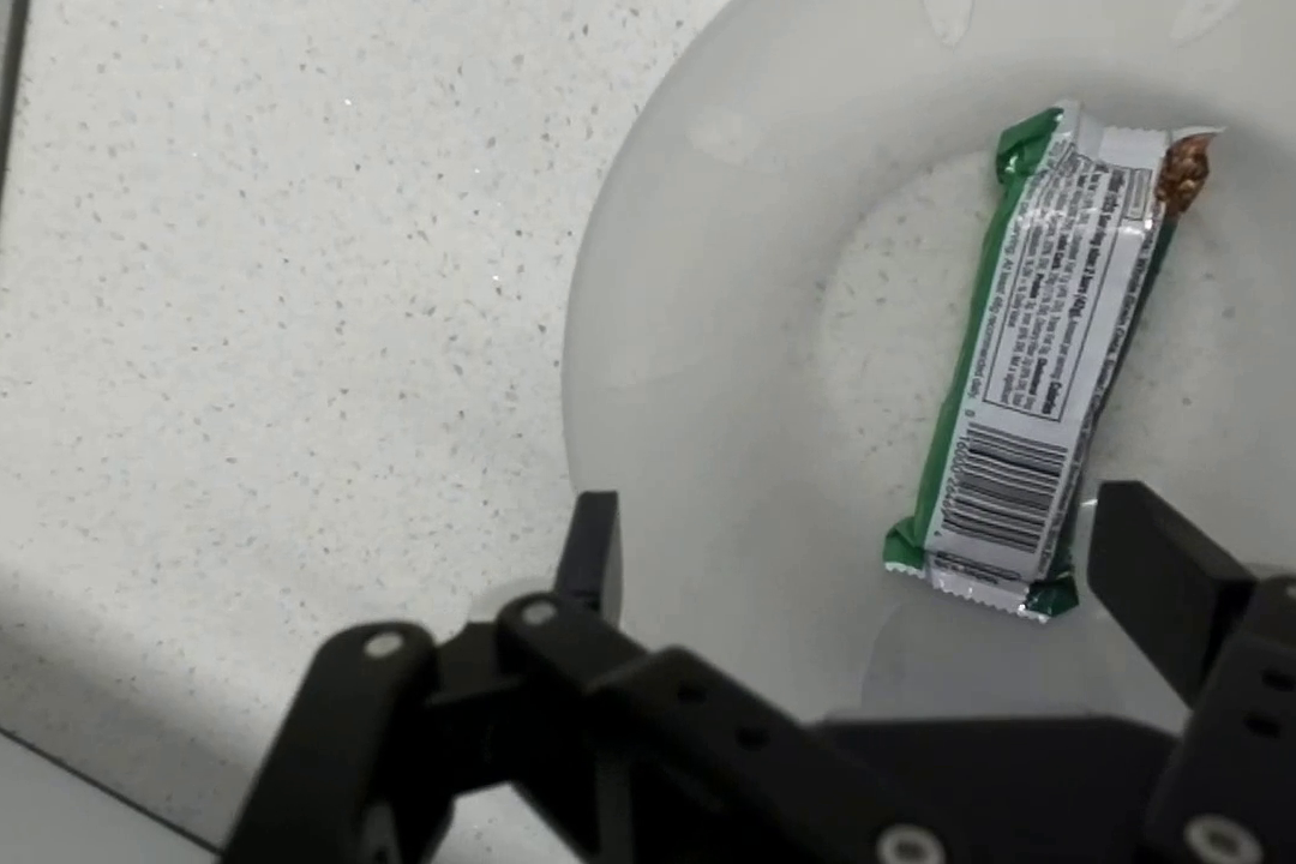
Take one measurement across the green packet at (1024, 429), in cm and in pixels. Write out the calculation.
Physical size ≈ 12.8 cm
Edges: (976, 600), (1111, 127)
Apparent size = √((1111 - 976)² + (600 - 127)²) = 492 px
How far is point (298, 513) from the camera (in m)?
0.31
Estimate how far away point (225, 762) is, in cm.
35.5
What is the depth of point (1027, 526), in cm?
23.4
